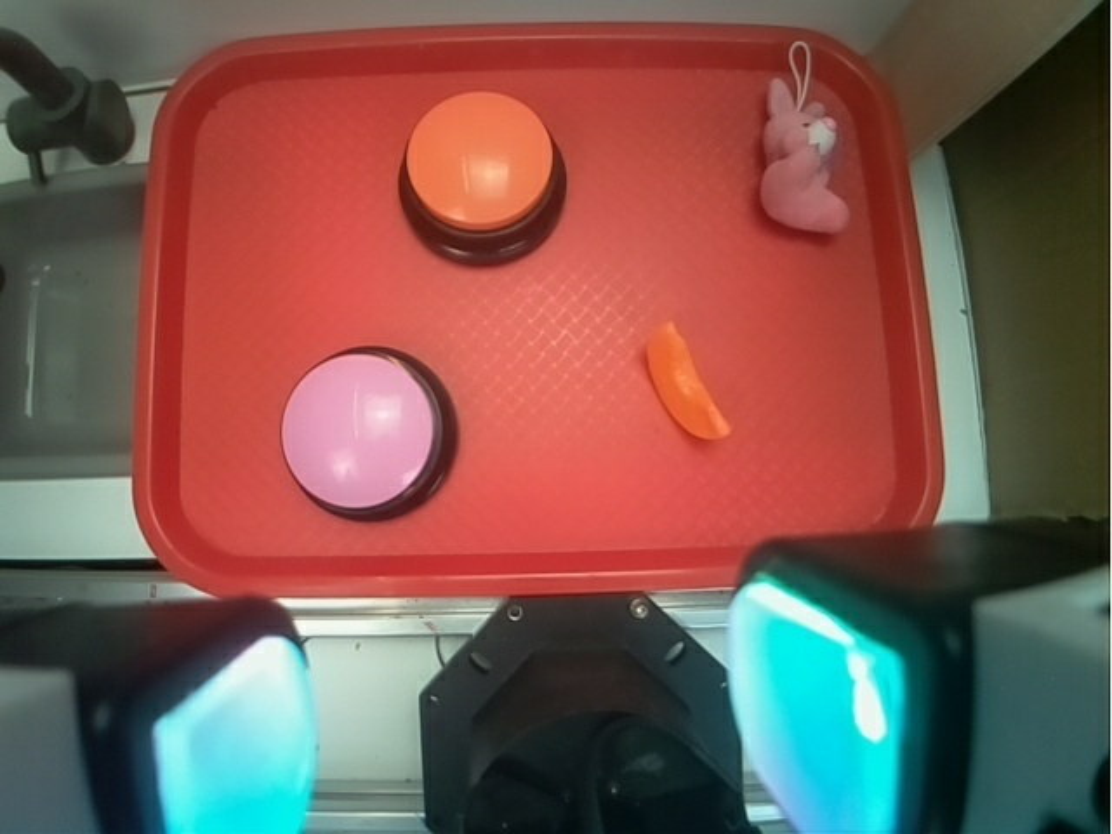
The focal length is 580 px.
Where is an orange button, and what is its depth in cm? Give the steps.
Pixel: (480, 164)
Endpoints: (407, 149), (553, 174)
Span in pixels = √((553 - 407)² + (174 - 149)²) = 148 px
True span ≈ 7.1 cm
Distance = focal length · true span / span in pixels = 580 · 7.1 / 148 = 27.8 cm
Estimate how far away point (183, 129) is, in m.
0.304
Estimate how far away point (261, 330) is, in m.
0.298
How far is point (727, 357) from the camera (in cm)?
29.9
